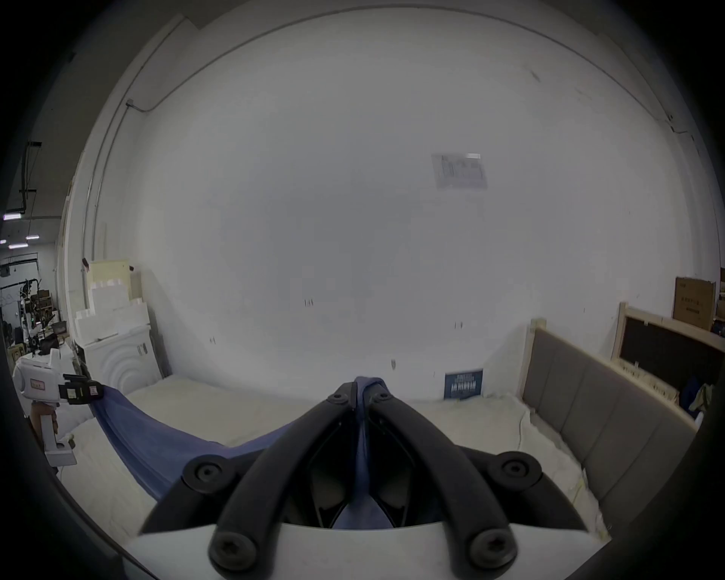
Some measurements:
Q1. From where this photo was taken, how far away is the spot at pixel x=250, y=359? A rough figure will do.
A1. about 97 centimetres

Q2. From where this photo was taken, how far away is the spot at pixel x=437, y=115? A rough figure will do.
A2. about 71 centimetres

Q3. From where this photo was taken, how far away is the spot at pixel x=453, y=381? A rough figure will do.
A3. about 83 centimetres

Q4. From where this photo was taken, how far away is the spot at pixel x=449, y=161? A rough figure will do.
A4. about 74 centimetres

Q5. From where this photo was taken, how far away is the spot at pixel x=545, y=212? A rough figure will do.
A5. about 69 centimetres

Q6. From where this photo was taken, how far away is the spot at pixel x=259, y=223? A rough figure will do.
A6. about 88 centimetres

